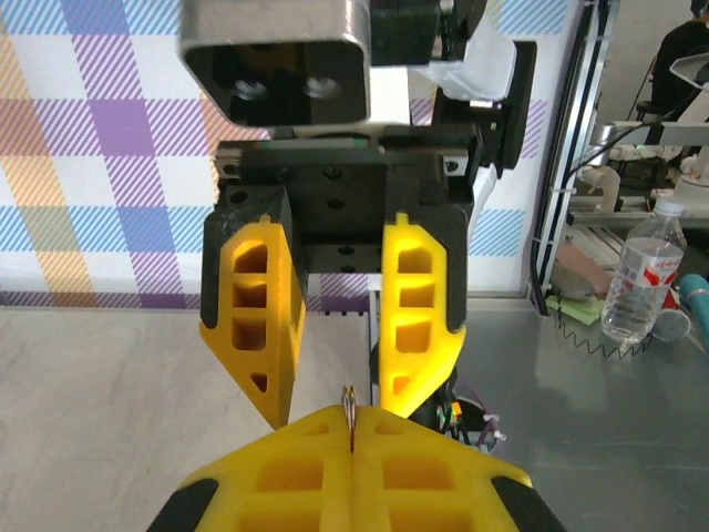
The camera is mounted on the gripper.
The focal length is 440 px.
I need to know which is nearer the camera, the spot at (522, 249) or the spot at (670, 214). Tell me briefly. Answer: The spot at (670, 214) is in front.
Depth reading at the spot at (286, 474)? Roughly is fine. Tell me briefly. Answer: I'd say 73mm.
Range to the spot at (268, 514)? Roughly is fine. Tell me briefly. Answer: 59mm or so.
